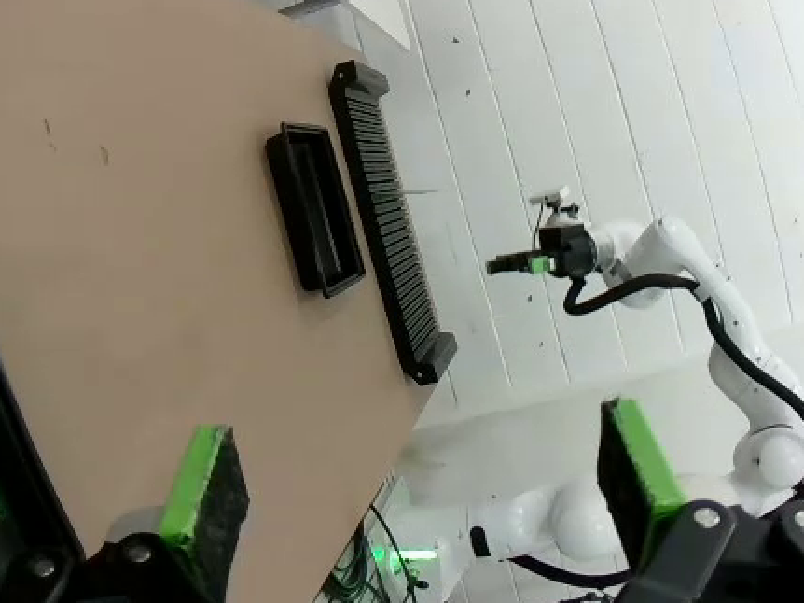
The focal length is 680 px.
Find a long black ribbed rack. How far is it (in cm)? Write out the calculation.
Location: (428, 348)
Endpoints: (351, 63), (434, 381)
Size in the image = √((434 − 351)² + (381 − 63)²) = 329 px
Actual size ≈ 47.3 cm
Depth = focal length × actual size ÷ size in the image = 680 × 47.3 ÷ 329 = 97.8 cm
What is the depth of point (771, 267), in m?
1.99
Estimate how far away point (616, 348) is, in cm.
206.2
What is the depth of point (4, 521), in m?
0.26
